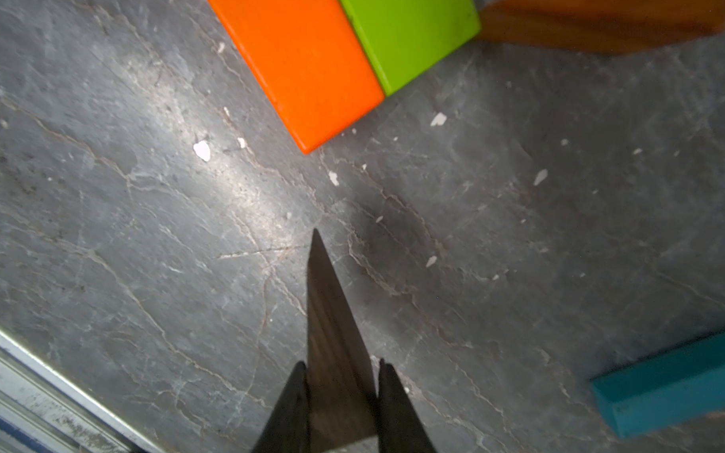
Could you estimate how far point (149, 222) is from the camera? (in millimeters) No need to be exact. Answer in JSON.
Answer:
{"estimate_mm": 116}
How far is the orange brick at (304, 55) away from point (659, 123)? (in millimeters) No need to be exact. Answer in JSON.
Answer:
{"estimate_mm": 139}
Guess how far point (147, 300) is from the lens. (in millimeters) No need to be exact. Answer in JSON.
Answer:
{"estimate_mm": 130}
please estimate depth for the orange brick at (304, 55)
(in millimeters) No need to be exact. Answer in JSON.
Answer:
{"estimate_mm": 72}
